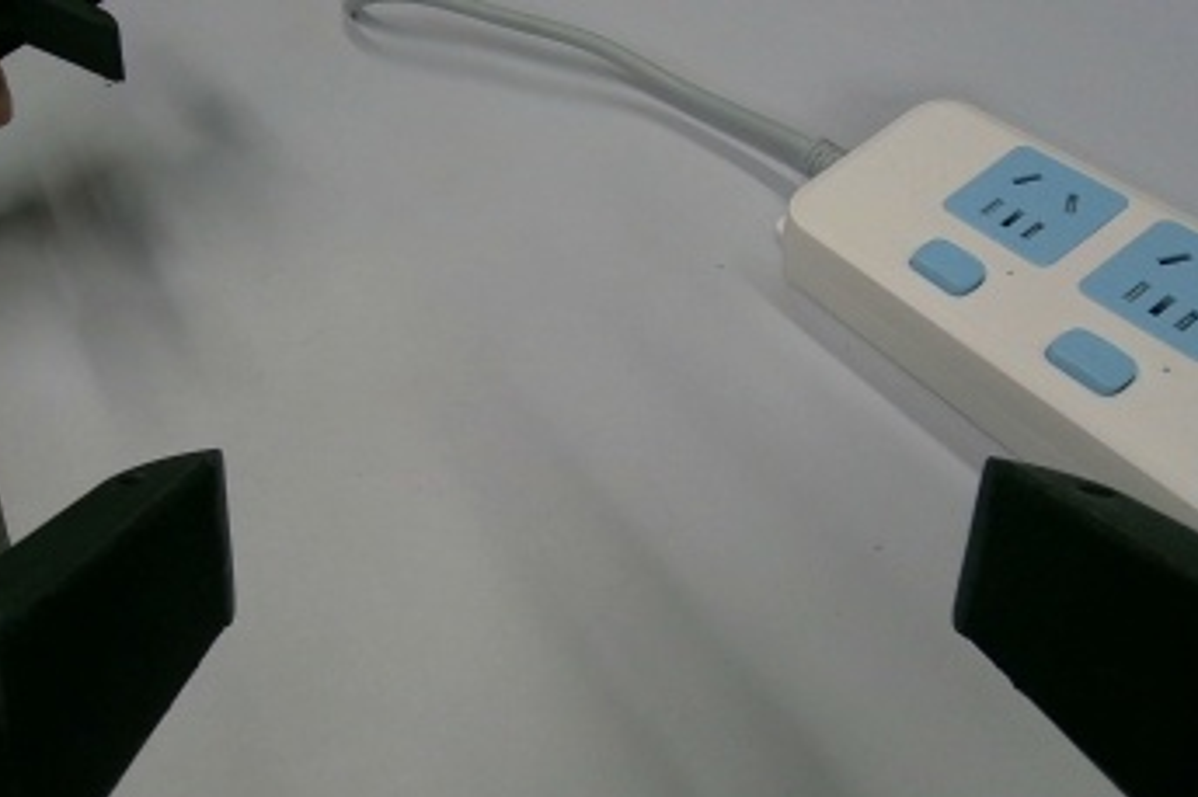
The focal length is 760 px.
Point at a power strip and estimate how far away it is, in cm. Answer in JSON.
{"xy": [1056, 301], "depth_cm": 19.4}
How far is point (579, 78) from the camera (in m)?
0.325
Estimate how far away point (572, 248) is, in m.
0.278
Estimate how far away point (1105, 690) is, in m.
0.074
